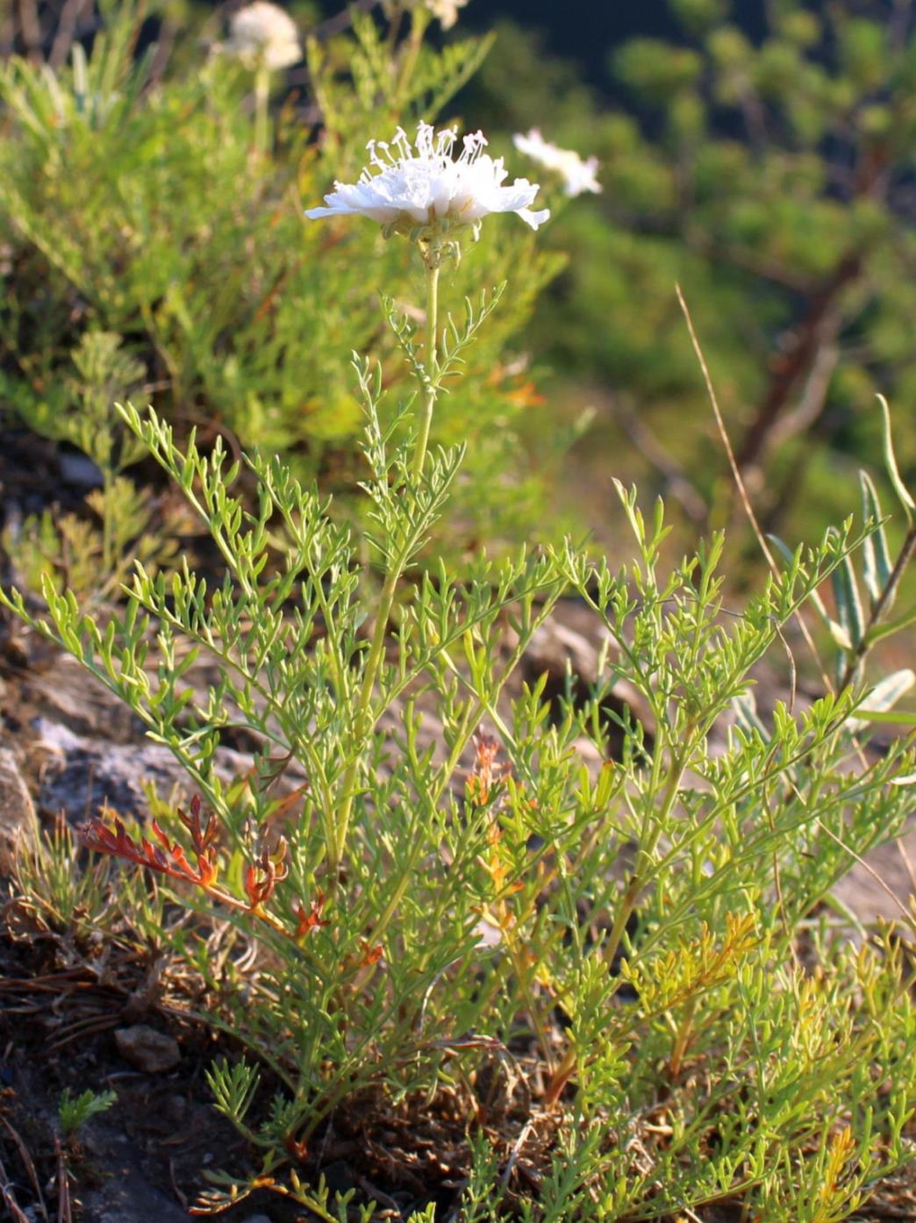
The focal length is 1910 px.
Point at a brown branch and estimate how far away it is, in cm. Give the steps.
Pixel: (797, 359)
Edges: (740, 466), (853, 256)
Size in the image = √((853 − 740)² + (466 − 256)²) = 238 px
Real size ≈ 13.9 cm
Depth = focal length × real size / size in the image = 1910 × 13.9 / 238 = 111.6 cm
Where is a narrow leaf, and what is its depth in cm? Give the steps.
Pixel: (873, 542)
Edges: (866, 472), (873, 605)
Size in the image = √((873 − 866)² + (605 − 472)²) = 133 px
Real size ≈ 2.8 cm
Depth = focal length × real size / size in the image = 1910 × 2.8 / 133 = 40.2 cm
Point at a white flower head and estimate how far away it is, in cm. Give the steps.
Pixel: (431, 187)
Edges: (306, 211), (536, 185)
Size in the image = √((536 − 306)² + (211 − 185)²) = 231 px
Real size ≈ 4.0 cm
Depth = focal length × real size / size in the image = 1910 × 4.0 / 231 = 33.1 cm
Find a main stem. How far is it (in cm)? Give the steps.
Pixel: (387, 595)
Edges: (332, 883), (435, 262)
Size in the image = √((435 − 332)² + (883 − 262)²) = 629 px
Real size ≈ 10.8 cm
Depth = focal length × real size / size in the image = 1910 × 10.8 / 629 = 32.8 cm
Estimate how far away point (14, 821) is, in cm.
39.5
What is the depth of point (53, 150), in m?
0.531
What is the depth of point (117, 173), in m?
0.524
